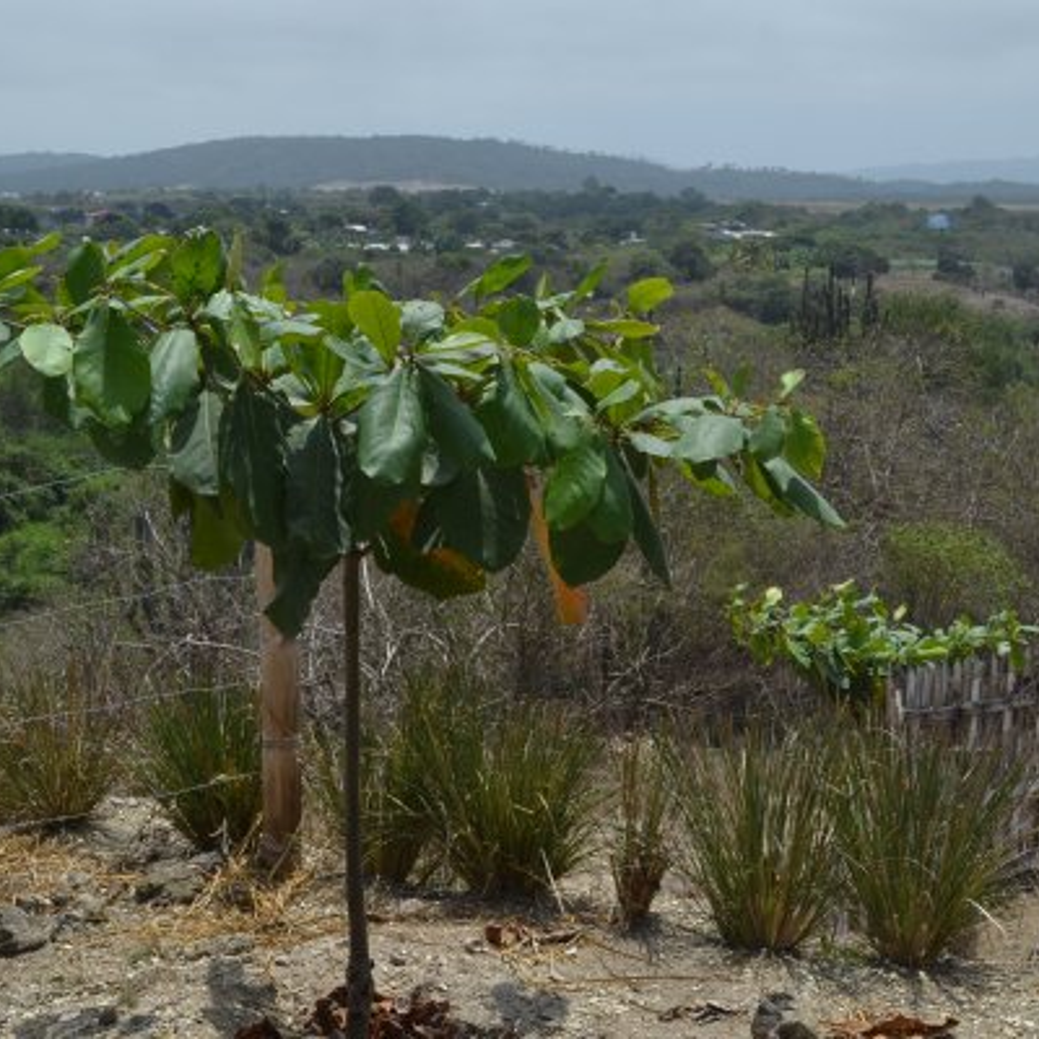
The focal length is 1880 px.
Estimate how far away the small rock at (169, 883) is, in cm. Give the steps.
Opposite edges: (135, 884), (204, 884)
True span ≈ 20.0 cm
Span in pixels = 204 − 135 = 69 px
Depth = focal length × true span ÷ span in pixels = 1880 × 20.0 ÷ 69 = 544.9 cm
